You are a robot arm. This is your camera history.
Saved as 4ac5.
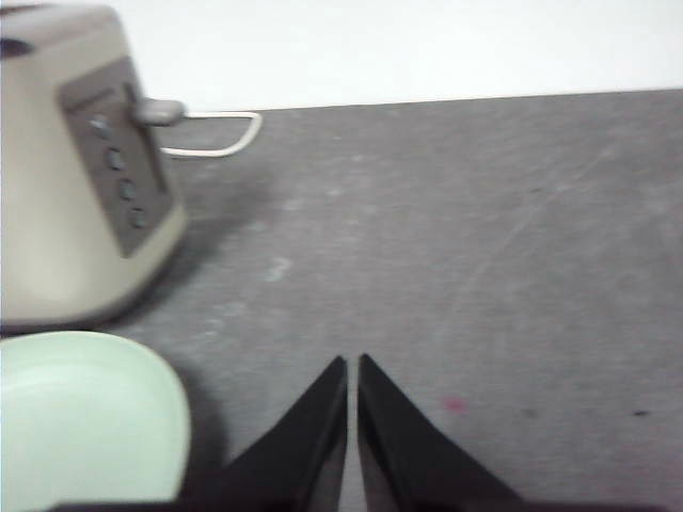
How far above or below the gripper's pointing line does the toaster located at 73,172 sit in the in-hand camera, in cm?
1.7 cm up
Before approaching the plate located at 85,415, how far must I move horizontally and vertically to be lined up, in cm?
14.2 cm left, then 10.2 cm down
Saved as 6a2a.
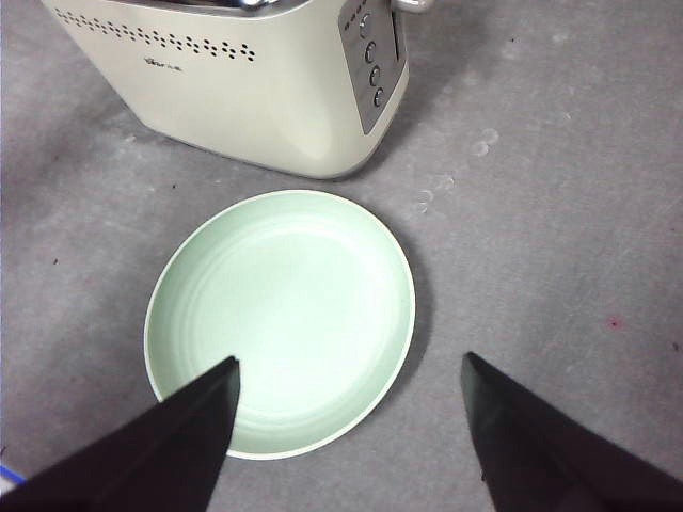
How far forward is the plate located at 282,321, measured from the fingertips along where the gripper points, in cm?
21.3 cm
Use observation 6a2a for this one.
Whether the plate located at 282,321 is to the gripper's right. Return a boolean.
False
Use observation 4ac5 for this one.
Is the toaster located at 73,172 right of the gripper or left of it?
Left
